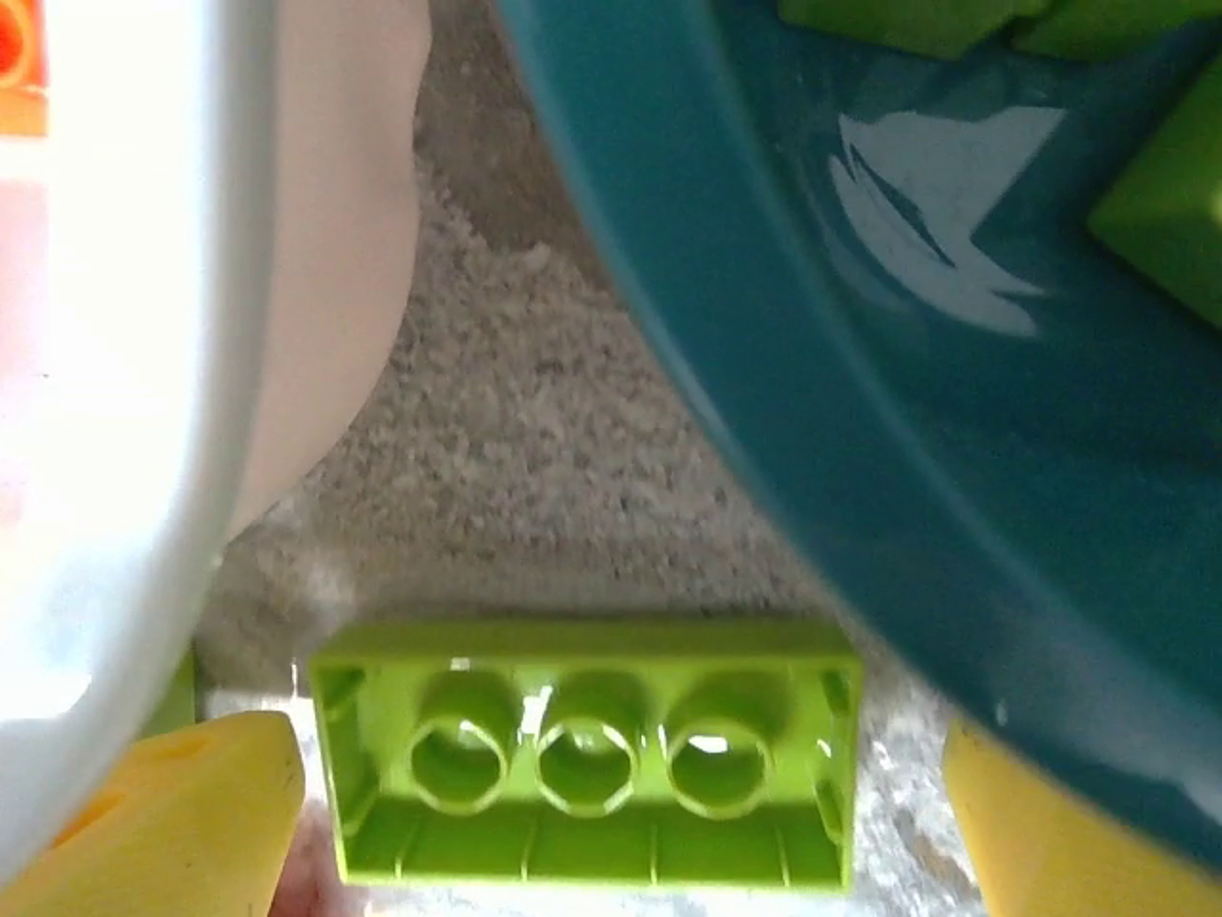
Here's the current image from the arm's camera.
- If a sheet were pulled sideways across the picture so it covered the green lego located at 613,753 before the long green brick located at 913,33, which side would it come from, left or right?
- Left
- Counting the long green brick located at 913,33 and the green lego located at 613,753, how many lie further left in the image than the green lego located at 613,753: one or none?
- None
